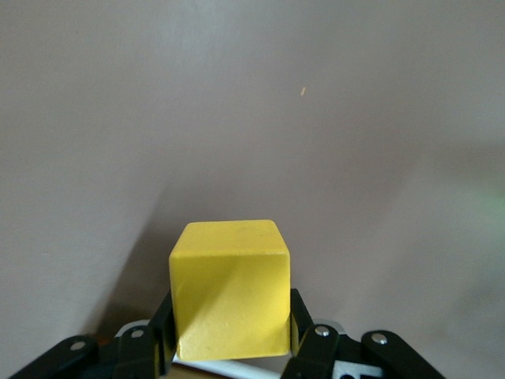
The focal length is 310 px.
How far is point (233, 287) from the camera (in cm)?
12.4
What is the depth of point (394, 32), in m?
0.410
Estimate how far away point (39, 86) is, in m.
0.346
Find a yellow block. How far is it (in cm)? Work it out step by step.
Pixel: (230, 284)
Edges: (171, 292), (290, 287)
Size in the image = √((290 − 171)² + (292 − 287)²) = 119 px
Physical size ≈ 4.9 cm
Depth = focal length × physical size / size in the image = 310 × 4.9 / 119 = 12.8 cm
